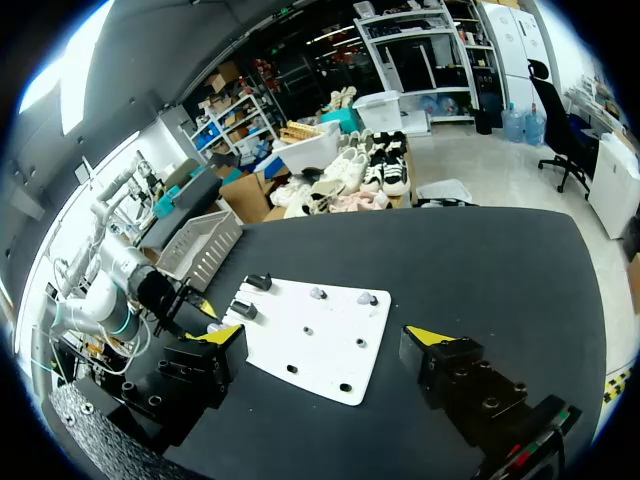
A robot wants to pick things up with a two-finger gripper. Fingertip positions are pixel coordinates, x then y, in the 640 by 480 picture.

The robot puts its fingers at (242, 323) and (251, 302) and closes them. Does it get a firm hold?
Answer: Yes

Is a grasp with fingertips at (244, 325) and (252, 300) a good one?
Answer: Yes

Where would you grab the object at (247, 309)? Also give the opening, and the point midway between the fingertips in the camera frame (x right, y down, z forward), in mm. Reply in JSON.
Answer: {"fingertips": [[241, 325], [253, 299]], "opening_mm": 54, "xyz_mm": [-138, 110, 349]}

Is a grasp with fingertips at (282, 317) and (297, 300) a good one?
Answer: No

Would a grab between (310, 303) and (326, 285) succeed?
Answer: Yes

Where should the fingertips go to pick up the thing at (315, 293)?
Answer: [[315, 304], [322, 284]]

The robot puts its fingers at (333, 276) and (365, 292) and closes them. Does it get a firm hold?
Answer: No

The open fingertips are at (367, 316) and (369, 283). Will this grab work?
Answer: Yes

